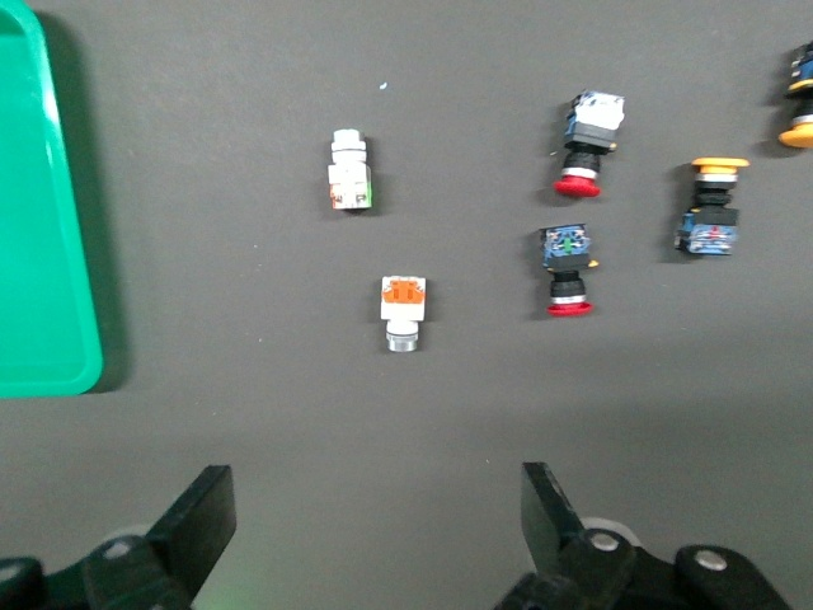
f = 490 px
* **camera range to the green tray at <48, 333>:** 45.8 cm
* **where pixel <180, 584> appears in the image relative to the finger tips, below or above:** below
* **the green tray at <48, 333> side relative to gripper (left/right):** left
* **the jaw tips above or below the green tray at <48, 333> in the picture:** below
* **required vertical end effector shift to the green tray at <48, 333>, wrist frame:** 1.5 cm up
